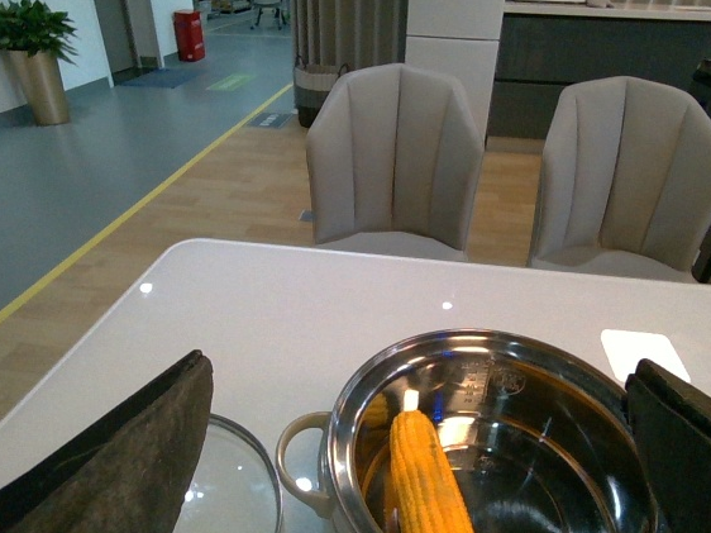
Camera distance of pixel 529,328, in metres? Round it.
0.68
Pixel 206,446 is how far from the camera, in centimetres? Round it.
51
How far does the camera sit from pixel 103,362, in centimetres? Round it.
62
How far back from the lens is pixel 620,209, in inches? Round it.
52
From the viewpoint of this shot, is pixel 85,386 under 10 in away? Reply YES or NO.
NO
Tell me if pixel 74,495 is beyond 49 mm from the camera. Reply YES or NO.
YES
